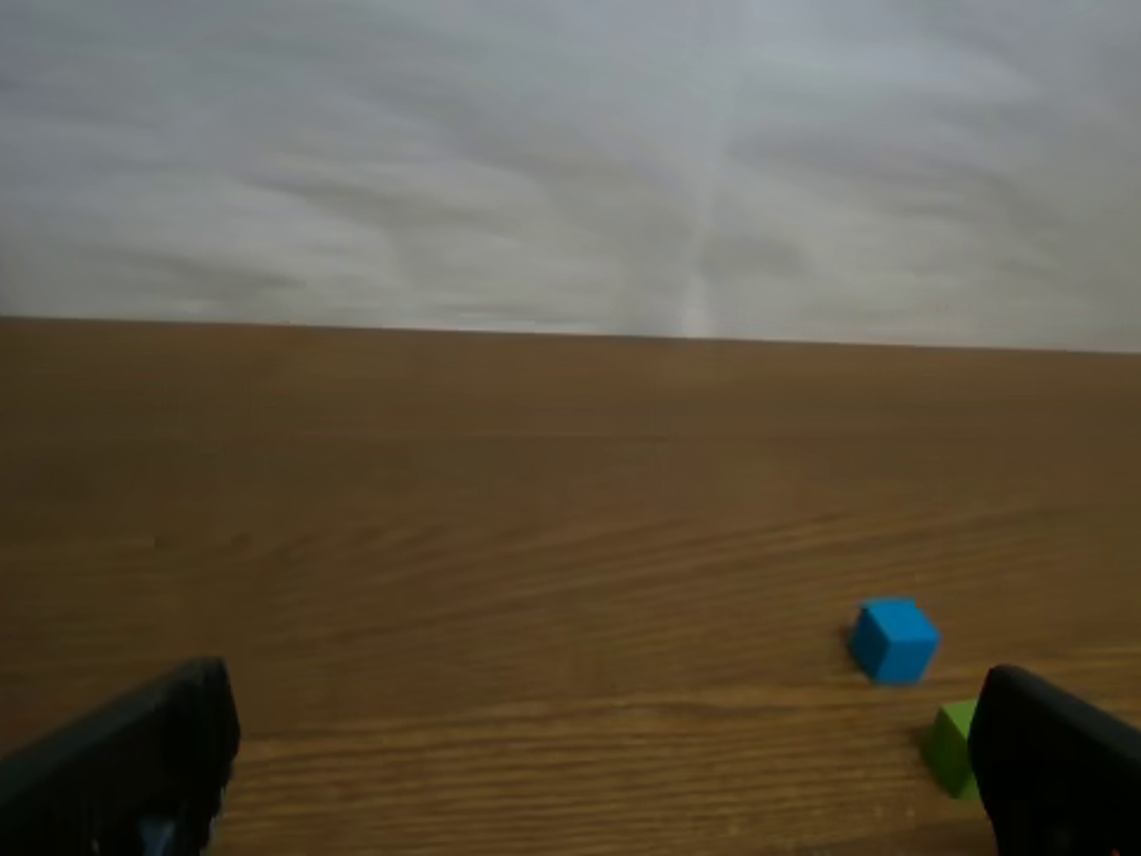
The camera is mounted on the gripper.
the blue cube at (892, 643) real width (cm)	3.8
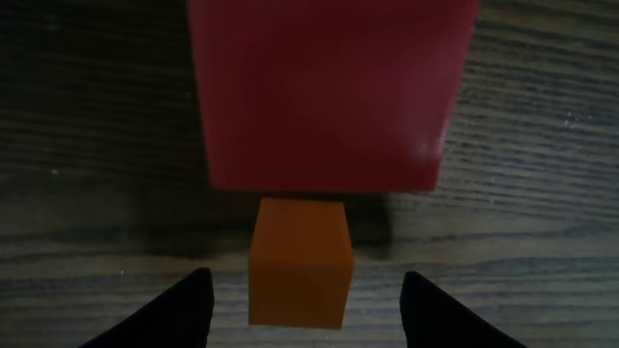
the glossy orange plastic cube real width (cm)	2.3
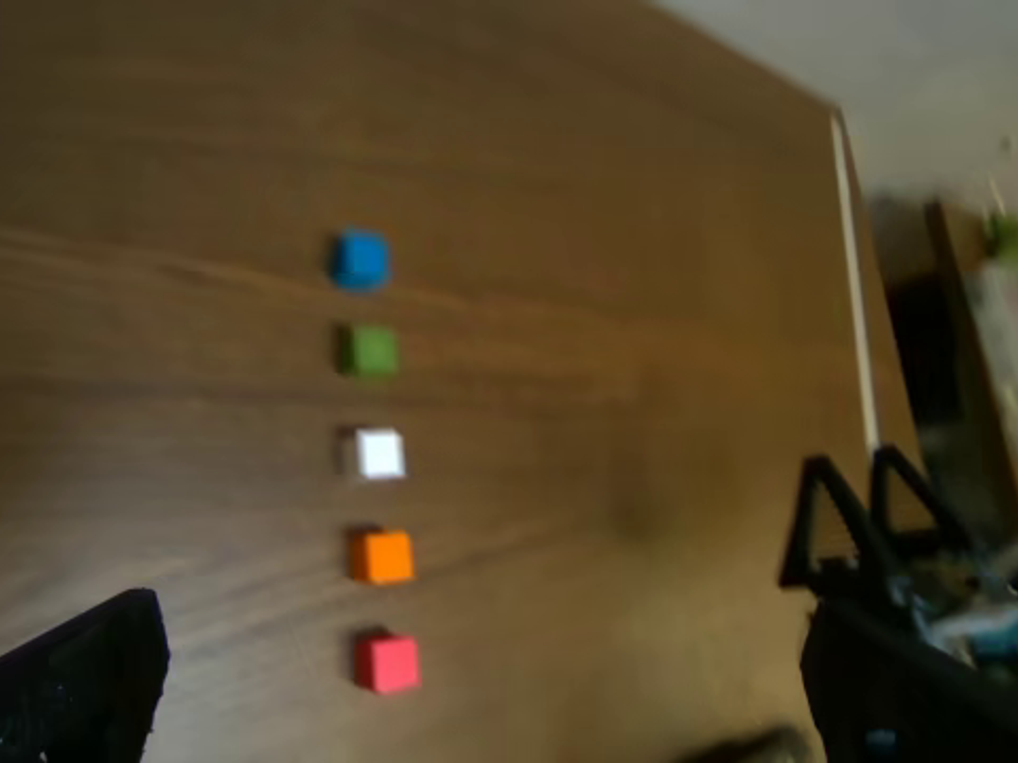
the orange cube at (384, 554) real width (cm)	3.4
